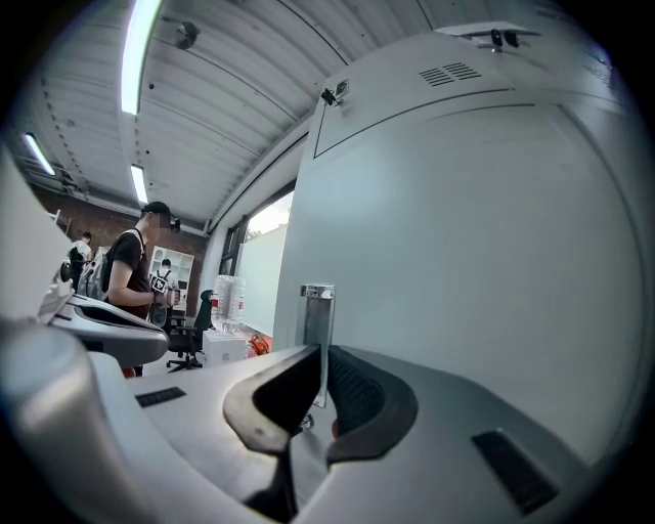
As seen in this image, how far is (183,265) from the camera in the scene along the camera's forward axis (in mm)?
2858

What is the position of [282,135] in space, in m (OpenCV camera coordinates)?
(-0.465, -1.370, 1.308)

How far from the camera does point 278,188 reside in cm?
185.1

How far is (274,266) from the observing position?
64.07 inches

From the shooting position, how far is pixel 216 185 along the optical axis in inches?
81.15

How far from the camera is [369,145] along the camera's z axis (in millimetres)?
130

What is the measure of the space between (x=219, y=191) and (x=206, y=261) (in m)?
1.665

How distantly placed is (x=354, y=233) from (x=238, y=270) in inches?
104.40

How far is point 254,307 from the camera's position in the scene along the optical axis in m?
1.789

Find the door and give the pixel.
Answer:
(471, 224)

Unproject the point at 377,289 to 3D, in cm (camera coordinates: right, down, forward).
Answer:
(3.3, 1.5, 9.8)

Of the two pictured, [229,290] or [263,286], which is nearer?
[229,290]

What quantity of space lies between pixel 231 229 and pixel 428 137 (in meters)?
3.658

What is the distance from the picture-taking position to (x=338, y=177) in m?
0.148

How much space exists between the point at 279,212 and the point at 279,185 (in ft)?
1.160

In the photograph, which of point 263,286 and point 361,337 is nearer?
point 361,337

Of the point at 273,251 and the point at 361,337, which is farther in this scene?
the point at 273,251

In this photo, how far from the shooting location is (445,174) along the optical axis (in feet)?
0.264

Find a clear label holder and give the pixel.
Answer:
[314,322]
